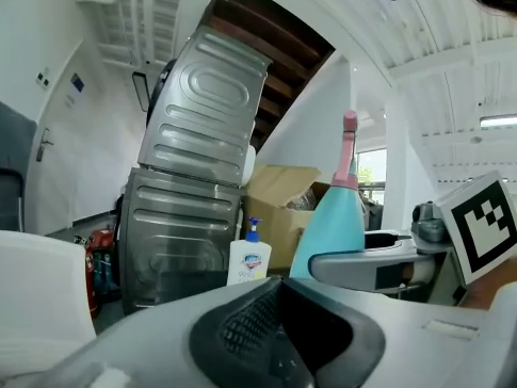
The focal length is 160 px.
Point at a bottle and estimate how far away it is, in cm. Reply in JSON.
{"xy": [249, 255], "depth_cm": 32.9}
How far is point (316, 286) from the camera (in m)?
0.092
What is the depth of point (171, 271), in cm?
59.6
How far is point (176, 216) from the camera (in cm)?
61.0
